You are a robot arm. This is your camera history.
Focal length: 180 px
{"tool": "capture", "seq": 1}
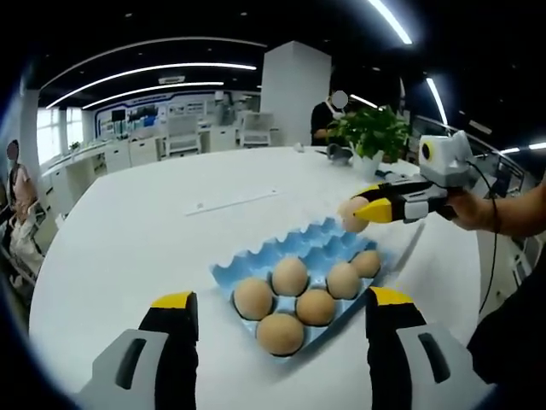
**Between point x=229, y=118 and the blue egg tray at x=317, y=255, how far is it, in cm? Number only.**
334.6

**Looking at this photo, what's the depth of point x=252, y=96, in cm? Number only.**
586.0

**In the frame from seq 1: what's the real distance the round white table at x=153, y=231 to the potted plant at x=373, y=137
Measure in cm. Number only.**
77.3

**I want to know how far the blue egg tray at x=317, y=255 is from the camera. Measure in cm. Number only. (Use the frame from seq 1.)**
24.7

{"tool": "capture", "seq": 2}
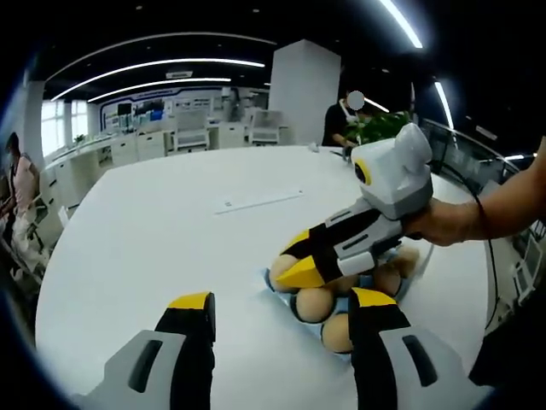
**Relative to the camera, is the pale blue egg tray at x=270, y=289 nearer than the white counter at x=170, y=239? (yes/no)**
Yes

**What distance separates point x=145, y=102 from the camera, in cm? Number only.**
338.5

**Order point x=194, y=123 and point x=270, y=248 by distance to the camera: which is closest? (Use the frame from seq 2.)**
point x=270, y=248

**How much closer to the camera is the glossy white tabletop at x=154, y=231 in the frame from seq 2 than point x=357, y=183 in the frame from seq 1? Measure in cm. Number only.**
34.2

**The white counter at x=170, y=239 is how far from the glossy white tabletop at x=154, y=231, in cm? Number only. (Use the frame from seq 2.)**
5.0

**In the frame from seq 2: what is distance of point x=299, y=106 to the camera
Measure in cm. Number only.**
287.8

